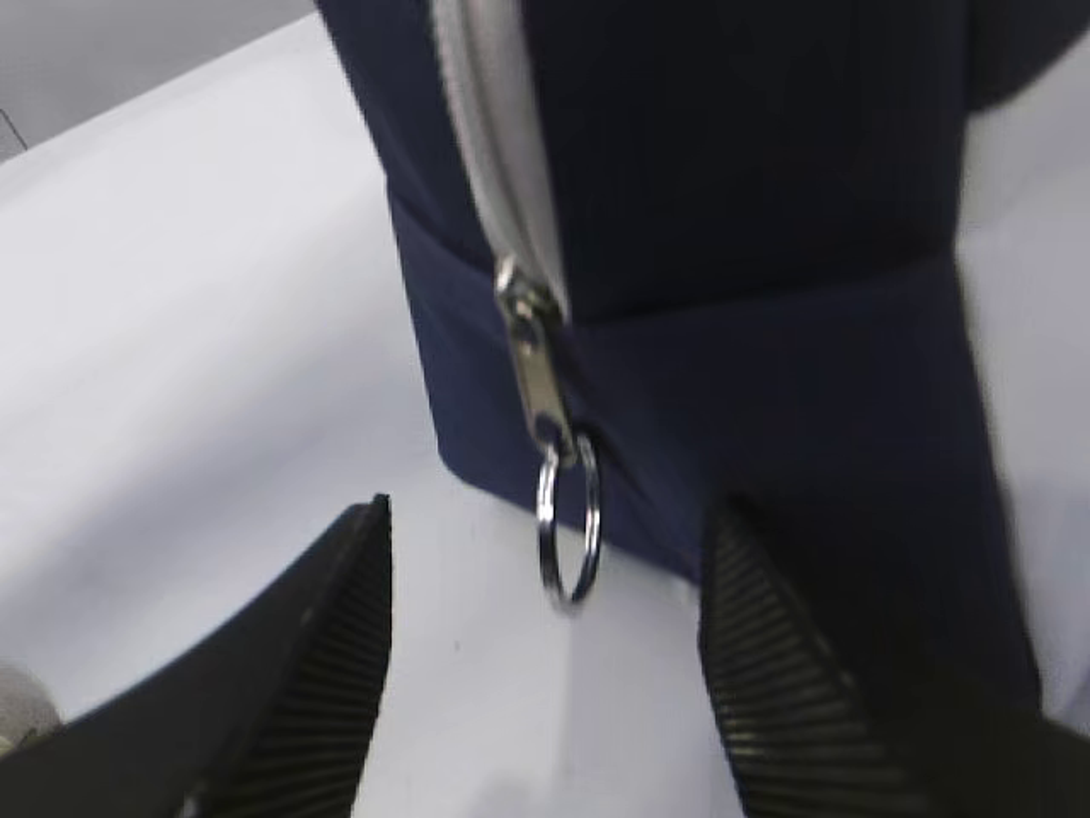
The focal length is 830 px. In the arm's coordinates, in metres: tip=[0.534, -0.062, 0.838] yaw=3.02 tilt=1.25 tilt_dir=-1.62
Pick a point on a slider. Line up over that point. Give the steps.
Slider: at (539, 368)
Spot straight below the gripper: (609, 746)
Offset right in the picture ≈ 0.003 m
Offset up in the picture ≈ 0.024 m
Picture right, in the arm's axes = (cos(yaw), sin(yaw)) = (cos(3.02), sin(3.02)) = (-0.993, 0.121)
Picture up, in the arm's axes = (-sin(yaw), cos(yaw)) = (-0.121, -0.993)
Move = offset right · picture right + offset up · picture up = 0.003 · (-0.993, 0.121) + 0.024 · (-0.121, -0.993) = (-0.006, -0.023) m
New position = tip + move = (0.534, -0.062) + (-0.006, -0.023) = (0.528, -0.085) m
Length of the move = √((-0.006)² + (-0.023)²) = 0.024 m
Lined up to begin with (within 0.02 m)? 0.024 ≥ 0.02, so no
